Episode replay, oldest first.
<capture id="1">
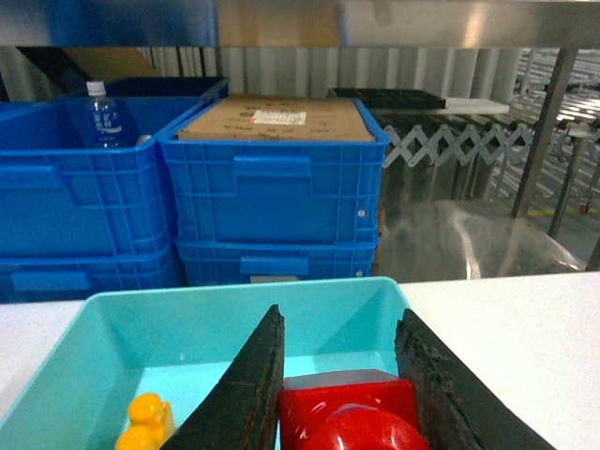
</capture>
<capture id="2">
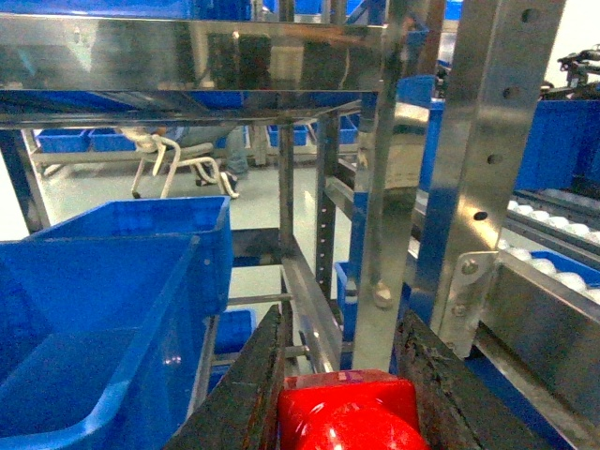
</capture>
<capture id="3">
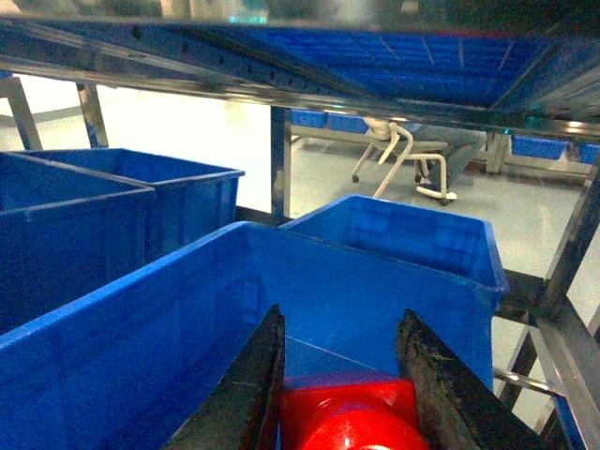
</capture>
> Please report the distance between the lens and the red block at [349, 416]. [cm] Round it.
7
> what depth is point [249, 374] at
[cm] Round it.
7
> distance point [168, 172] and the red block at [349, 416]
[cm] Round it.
110
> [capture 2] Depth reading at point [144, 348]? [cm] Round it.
31
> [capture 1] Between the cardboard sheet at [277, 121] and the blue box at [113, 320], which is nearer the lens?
blue box
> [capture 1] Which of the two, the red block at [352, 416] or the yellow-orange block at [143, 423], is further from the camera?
yellow-orange block
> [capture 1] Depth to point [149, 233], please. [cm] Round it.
52
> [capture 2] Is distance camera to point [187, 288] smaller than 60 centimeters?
Yes.
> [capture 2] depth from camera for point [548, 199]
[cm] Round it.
69
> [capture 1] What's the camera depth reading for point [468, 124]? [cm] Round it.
145
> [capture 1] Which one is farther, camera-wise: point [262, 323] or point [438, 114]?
point [438, 114]
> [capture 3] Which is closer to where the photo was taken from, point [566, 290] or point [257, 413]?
point [257, 413]
